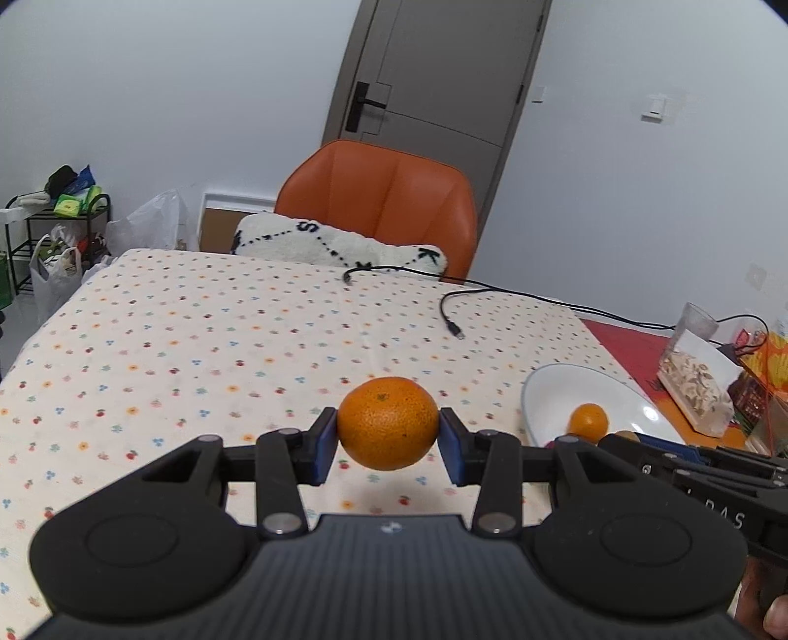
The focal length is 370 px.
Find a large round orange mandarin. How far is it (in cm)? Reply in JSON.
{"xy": [388, 422], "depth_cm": 13.0}
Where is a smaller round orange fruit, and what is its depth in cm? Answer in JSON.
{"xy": [587, 422], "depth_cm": 27.5}
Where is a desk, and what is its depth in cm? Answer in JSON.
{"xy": [197, 335], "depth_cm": 29.7}
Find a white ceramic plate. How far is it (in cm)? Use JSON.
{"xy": [557, 394], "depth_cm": 32.0}
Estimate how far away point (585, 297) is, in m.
1.136
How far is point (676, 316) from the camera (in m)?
0.779
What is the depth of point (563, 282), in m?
1.251
